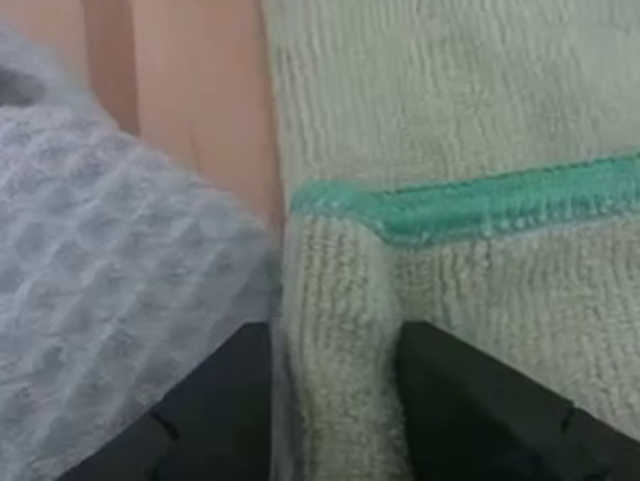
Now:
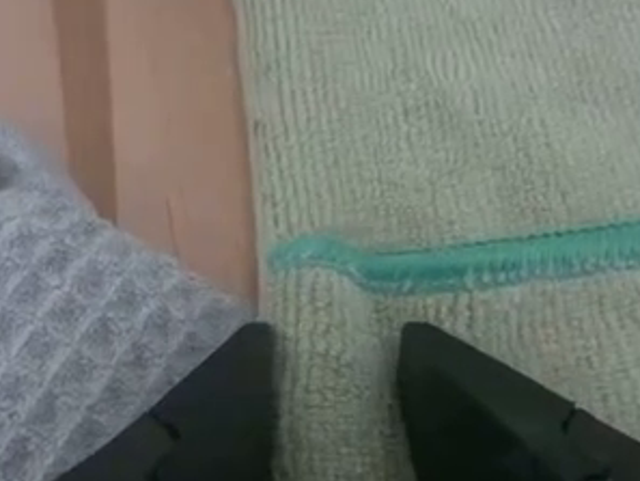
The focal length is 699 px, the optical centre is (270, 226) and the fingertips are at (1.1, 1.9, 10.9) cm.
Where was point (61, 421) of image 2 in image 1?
[93, 334]
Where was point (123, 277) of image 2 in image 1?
[155, 193]
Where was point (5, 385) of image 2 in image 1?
[36, 294]
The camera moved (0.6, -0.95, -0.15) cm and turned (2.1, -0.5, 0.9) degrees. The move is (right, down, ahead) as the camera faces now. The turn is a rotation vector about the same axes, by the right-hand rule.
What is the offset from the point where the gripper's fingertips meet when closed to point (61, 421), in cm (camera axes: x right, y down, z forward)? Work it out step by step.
Match in image 1: (93, 334)
Lens distortion: small
Corrected for the turn = (93, 334) rotated by (-2.1, 0.5, -0.9) degrees = (100, 363)
Shift in y = 363 - 421 = -58 px
Pixels from centre = 363 - 226 = 137 px
Depth = (focal length · move down - pixels from centre · move ahead) / shift = (699 · (-0.95) - 137 · (-0.15)) / (-58) = (-664.05 - (-20.55)) / (-58) = -643.5 / (-58) = 11.1 cm
Right of the camera = (x - centre x) · depth / focal length = (61 - 270) · 11.1 / 699 = -3.3 cm
Down from the camera = (y - centre y) · depth / focal length = (421 - 226) · 11.1 / 699 = 3.1 cm
Offset = (right, down, depth) - fingertips = (-3.3, 3.1, 11.1) - (1.1, 1.9, 10.9) = (-4.4, 1.2, 0.2) cm
Would the fingertips close on that exact spot? maybe
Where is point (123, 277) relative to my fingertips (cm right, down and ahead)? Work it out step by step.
Match in image 1: (155, 193)
Lens distortion: small
Corrected for the turn = (155, 193) rotated by (-2.1, 0.5, -0.9) degrees = (161, 220)
Shift in y = 220 - 277 = -57 px
Pixels from centre = 220 - 226 = -6 px
Depth = (focal length · move down - pixels from centre · move ahead) / shift = (699 · (-0.95) - (-6) · (-0.15)) / (-57) = (-664.05 - 0.9) / (-57) = -664.95 / (-57) = 11.7 cm
Right of the camera = (x - centre x) · depth / focal length = (123 - 270) · 11.7 / 699 = -2.5 cm
Down from the camera = (y - centre y) · depth / focal length = (277 - 226) · 11.7 / 699 = 0.9 cm
Offset = (right, down, depth) - fingertips = (-2.5, 0.9, 11.7) - (1.1, 1.9, 10.9) = (-3.6, -1.0, 0.8) cm
Would the fingertips close on that exact spot? maybe
